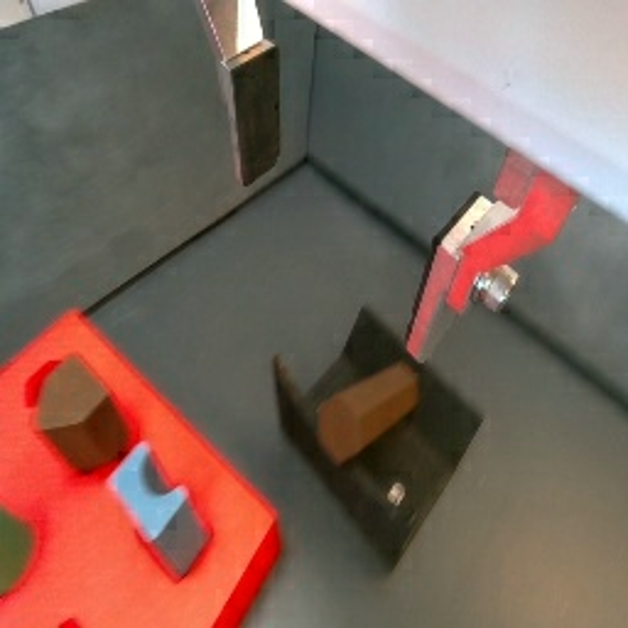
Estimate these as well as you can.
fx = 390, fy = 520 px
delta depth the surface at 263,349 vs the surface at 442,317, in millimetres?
around 256 mm
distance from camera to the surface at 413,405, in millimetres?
around 310 mm
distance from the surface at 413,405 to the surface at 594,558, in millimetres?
around 146 mm
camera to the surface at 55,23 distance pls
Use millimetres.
around 376 mm
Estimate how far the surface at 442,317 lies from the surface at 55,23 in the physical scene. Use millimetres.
around 447 mm
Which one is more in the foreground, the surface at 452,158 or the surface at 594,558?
the surface at 594,558
